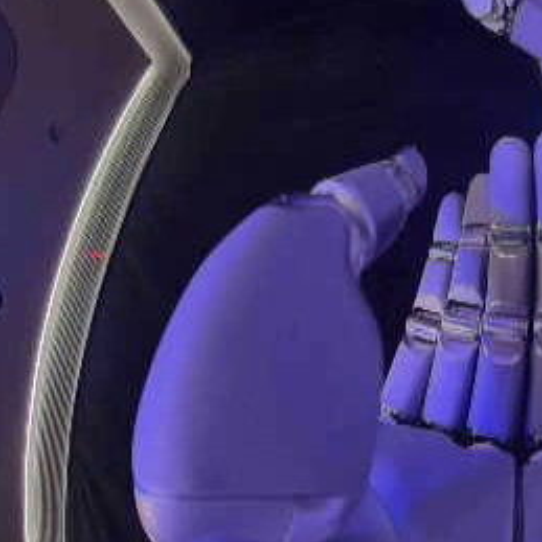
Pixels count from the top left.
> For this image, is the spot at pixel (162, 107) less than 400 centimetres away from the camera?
yes
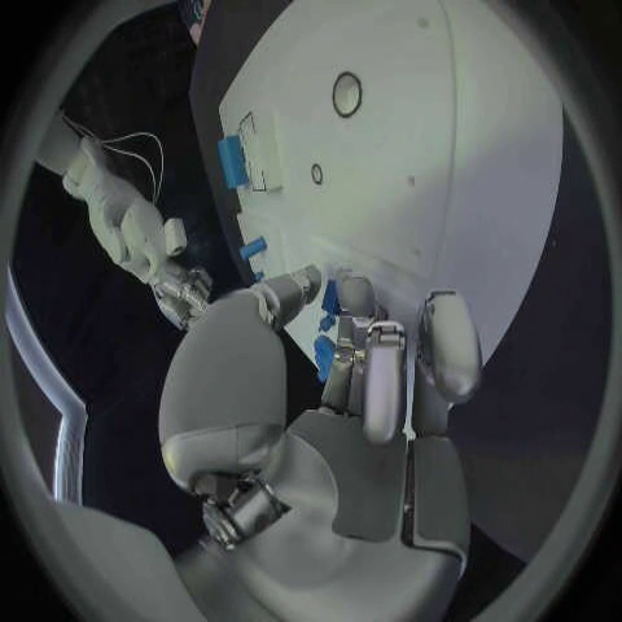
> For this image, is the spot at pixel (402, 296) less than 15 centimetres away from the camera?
yes
